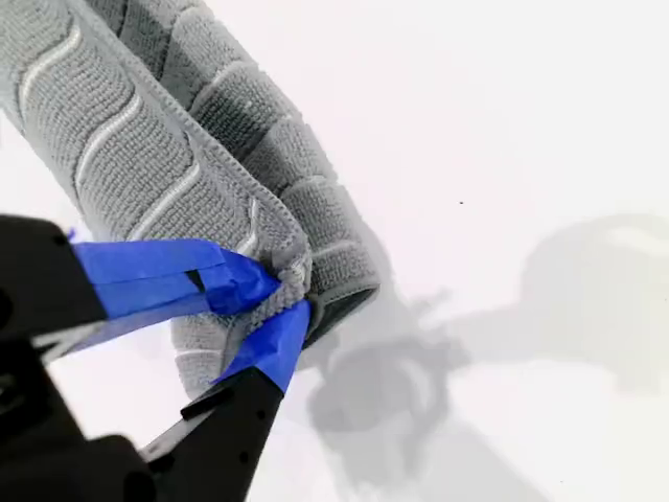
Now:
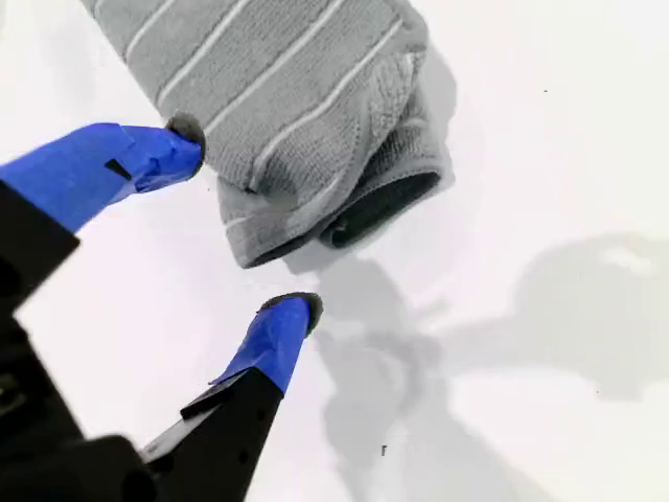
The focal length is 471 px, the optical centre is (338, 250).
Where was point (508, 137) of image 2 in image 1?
[435, 221]
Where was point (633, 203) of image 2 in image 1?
[560, 277]
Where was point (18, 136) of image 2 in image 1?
out of view
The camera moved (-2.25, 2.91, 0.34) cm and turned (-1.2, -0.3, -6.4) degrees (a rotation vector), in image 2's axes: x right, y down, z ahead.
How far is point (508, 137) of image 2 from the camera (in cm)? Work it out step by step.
Match in image 1: (435, 221)
Lens distortion: small
Corrected for the turn = (435, 221) rotated by (1.2, 0.3, 6.4) degrees = (441, 222)
Parallax in y = 222 - 137 = 85 px
Pixels from centre = 222 - 250 = -28 px
Depth = (focal length * move down - pixels from centre * move ahead) / parallax = (471 * 2.91 - (-28) * 0.34) / 85 = (1370.61 - (-9.52)) / 85 = 1380.13 / 85 = 16.2 cm
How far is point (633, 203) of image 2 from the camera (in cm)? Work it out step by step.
Match in image 1: (560, 277)
Lens distortion: small
Corrected for the turn = (560, 277) rotated by (1.2, 0.3, 6.4) degrees = (559, 292)
Parallax in y = 292 - 203 = 89 px
Pixels from centre = 292 - 250 = 42 px
Depth = (focal length * move down - pixels from centre * move ahead) / parallax = (471 * 2.91 - 42 * 0.34) / 89 = (1370.61 - 14.28) / 89 = 1356.33 / 89 = 15.2 cm
